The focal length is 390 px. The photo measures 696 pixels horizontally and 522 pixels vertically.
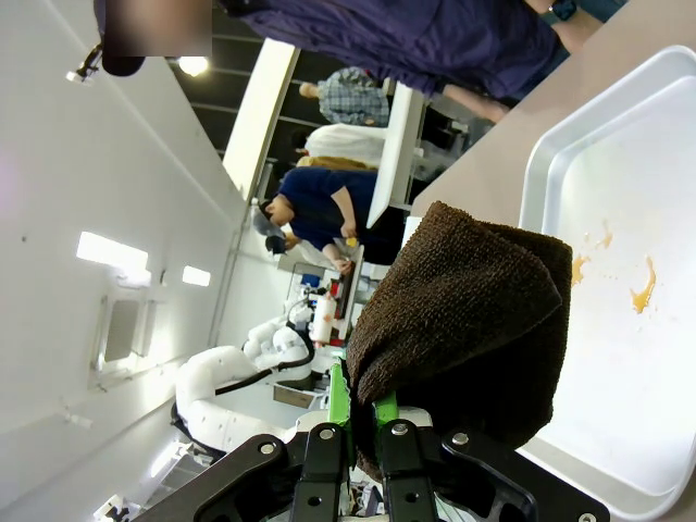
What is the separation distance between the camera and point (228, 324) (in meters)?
5.428

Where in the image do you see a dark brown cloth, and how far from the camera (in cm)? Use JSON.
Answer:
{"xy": [468, 315], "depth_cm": 10.9}

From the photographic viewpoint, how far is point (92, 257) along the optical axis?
2268 millimetres

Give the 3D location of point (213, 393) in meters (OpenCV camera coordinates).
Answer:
(-0.373, 0.345, 1.024)

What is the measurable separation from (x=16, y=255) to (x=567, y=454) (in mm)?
2250

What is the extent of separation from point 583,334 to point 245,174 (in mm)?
5341

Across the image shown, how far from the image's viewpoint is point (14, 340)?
1561 millimetres

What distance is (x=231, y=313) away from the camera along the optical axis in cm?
546.8

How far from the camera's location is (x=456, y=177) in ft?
2.802

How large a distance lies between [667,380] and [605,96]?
27.0cm

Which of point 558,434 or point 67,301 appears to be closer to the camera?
point 558,434

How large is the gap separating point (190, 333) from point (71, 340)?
8.082 ft

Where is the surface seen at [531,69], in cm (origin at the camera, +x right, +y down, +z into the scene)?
(34.4, -37.5, 62.8)

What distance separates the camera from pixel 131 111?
2258mm

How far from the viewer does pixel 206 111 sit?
486.8 cm

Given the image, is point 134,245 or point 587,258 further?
point 134,245

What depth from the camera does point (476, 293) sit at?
4.29 inches

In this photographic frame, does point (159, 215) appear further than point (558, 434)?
Yes
